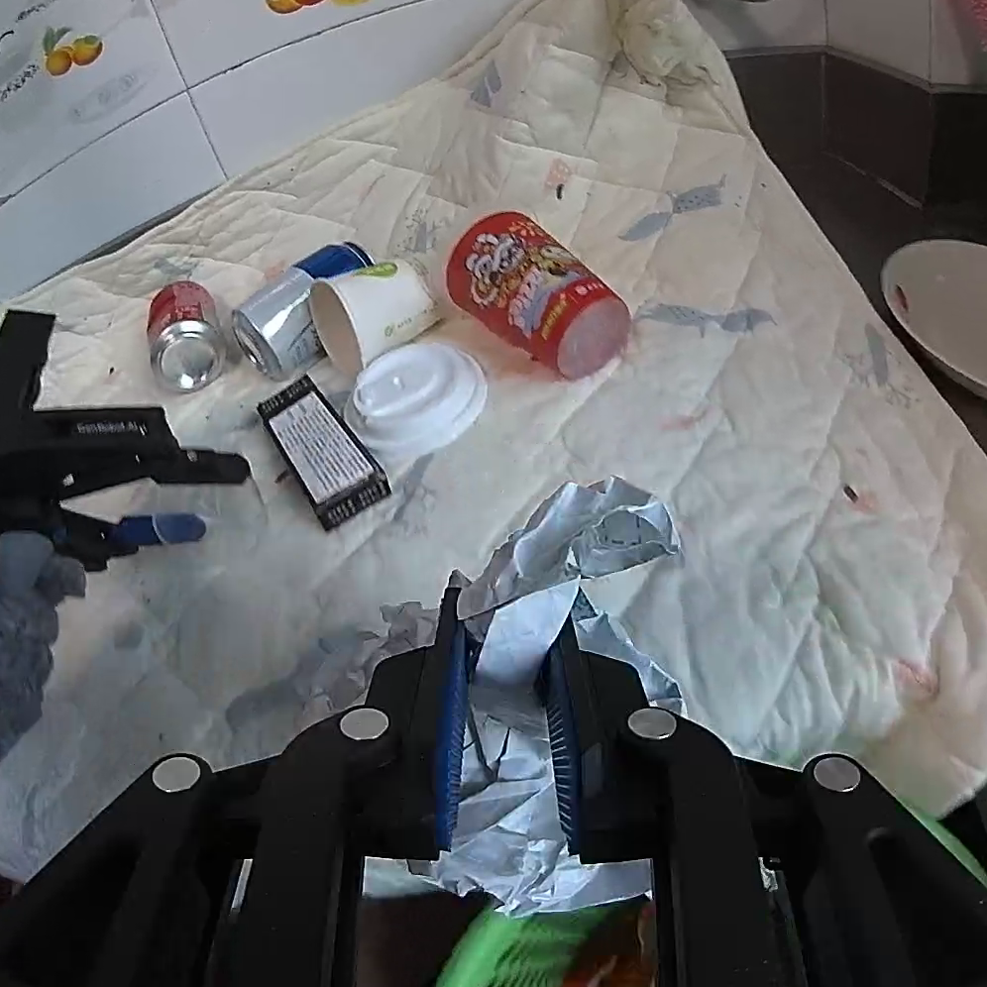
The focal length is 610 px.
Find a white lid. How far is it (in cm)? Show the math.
Location: (419, 396)
Endpoints: (359, 436), (474, 360)
Apparent span = √((474 - 359)² + (436 - 360)²) = 138 px
Actual span ≈ 8.4 cm
Distance from the camera = focal length × actual span / apparent span = 610 × 8.4 / 138 = 37.1 cm
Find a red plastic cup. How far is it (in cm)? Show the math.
Location: (512, 275)
Endpoints: (461, 237), (617, 354)
Apparent span = √((617 - 461)² + (354 - 237)²) = 195 px
Actual span ≈ 12.2 cm
Distance from the camera = focal length × actual span / apparent span = 610 × 12.2 / 195 = 38.2 cm
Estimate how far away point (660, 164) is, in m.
0.431
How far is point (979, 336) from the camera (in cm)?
31.5
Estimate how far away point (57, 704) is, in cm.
28.2
